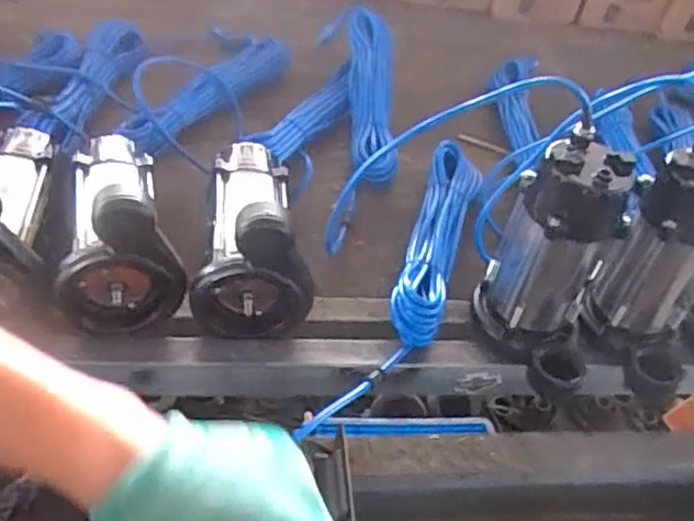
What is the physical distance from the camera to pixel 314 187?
1.001 meters

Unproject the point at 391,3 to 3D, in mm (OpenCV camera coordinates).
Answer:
(89, -512, 1396)

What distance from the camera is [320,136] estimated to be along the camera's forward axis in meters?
1.157

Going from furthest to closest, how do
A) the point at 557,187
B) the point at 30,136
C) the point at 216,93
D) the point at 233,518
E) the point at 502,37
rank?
the point at 502,37, the point at 216,93, the point at 30,136, the point at 557,187, the point at 233,518

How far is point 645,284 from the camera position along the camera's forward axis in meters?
0.748

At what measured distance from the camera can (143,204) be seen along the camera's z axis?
631 mm

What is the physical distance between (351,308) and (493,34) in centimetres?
83.5

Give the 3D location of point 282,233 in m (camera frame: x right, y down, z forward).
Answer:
(-0.060, -0.025, 0.658)

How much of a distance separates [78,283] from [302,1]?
35.47 inches

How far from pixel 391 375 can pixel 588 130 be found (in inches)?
12.39

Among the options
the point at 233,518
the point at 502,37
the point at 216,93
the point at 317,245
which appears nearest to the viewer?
the point at 233,518

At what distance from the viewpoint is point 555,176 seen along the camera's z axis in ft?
2.112

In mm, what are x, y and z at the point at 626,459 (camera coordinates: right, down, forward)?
(285, 203, 710)

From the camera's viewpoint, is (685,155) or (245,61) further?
(245,61)

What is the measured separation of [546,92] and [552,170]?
0.469 m

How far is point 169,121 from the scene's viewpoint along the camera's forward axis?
927mm

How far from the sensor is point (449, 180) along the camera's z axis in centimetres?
92.5

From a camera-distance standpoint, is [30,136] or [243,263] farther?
[30,136]

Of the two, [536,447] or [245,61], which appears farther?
[245,61]

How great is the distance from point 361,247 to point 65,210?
1.279 ft

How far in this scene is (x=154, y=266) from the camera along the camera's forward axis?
2.225 ft

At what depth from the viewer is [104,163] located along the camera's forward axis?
2.527 ft

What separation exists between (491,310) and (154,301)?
14.54 inches
